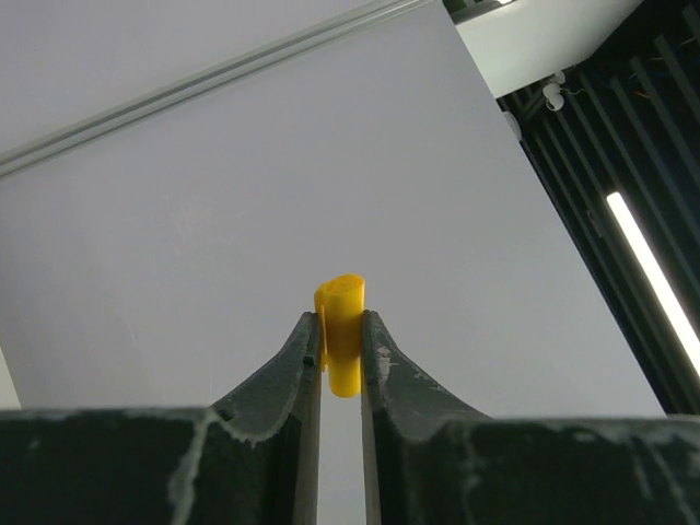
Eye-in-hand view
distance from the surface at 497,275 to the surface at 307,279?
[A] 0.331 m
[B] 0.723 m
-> A
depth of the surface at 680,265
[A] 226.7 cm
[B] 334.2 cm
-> A
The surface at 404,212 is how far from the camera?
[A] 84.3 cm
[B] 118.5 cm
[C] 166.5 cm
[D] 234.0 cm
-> A
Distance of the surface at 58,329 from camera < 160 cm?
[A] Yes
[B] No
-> A
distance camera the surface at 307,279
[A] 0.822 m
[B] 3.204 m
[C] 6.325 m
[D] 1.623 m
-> A
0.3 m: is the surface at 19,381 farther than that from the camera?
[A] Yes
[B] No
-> A
